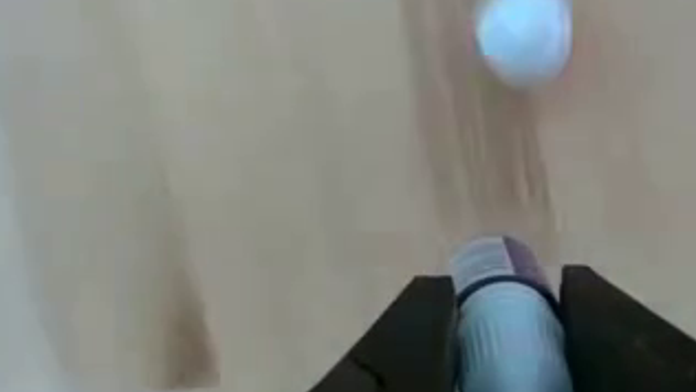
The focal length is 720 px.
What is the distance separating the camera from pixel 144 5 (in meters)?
0.180

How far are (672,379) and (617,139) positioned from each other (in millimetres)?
98

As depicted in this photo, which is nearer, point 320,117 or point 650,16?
point 650,16

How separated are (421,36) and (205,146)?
0.200ft

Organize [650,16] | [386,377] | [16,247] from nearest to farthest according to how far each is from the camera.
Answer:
1. [386,377]
2. [650,16]
3. [16,247]

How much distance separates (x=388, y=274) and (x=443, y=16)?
6.3 cm

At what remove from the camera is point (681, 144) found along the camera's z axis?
0.151m

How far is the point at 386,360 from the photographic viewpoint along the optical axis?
7.4cm

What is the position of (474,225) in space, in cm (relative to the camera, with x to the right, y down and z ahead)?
(3.1, 0.7, 16.7)

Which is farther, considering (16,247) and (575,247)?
(16,247)

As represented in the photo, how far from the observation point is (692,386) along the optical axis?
6.5cm

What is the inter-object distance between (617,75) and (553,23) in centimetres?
2.0

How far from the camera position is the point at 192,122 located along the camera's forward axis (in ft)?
0.598

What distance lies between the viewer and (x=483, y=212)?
0.166 m

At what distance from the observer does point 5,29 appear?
0.192 m

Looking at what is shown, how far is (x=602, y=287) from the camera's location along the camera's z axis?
0.311 ft

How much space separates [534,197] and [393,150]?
0.035 metres

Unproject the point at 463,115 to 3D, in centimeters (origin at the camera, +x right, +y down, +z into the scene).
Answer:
(2.7, -1.9, 16.3)

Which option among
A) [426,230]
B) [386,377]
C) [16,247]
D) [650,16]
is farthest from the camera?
[16,247]

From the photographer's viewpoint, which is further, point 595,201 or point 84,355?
point 84,355

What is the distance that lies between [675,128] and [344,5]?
0.081 metres

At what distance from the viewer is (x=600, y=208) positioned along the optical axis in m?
0.158

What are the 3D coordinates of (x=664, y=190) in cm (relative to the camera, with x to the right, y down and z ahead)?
(7.2, -0.1, 15.4)
